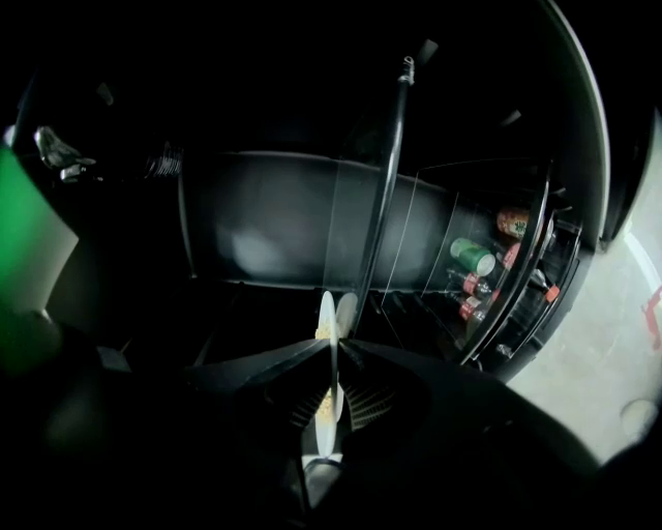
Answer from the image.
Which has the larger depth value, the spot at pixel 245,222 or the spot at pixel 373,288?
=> the spot at pixel 373,288
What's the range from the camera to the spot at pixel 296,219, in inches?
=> 11.7 inches
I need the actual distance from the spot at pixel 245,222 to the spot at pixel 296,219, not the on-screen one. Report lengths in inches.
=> 4.1 inches
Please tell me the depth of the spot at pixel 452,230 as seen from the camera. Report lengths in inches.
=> 13.4 inches
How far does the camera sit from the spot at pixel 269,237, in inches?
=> 12.0 inches
